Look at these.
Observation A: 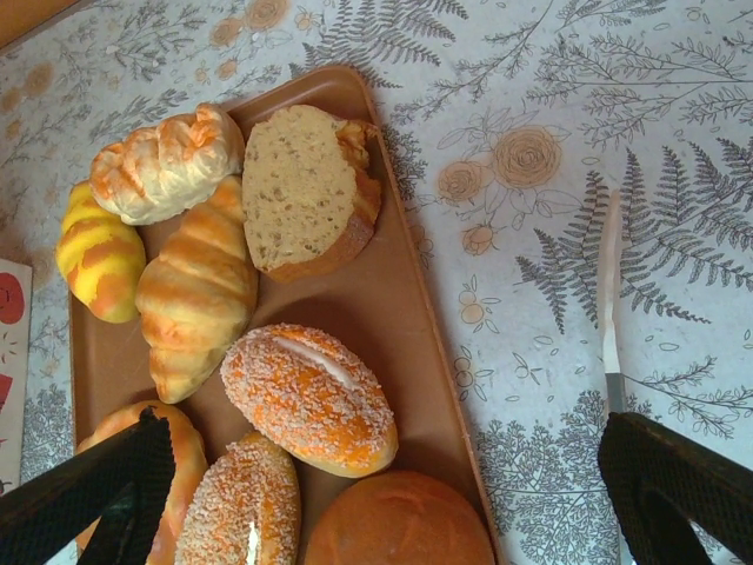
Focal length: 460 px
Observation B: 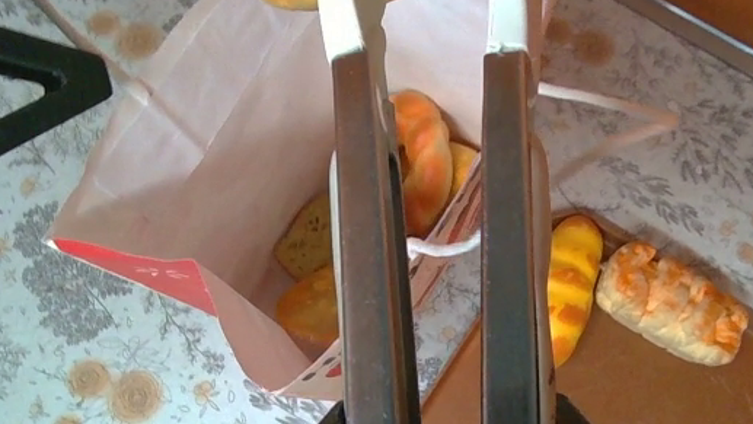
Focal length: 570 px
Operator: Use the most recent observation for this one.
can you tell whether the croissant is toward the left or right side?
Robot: right
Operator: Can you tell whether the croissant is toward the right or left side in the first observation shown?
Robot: left
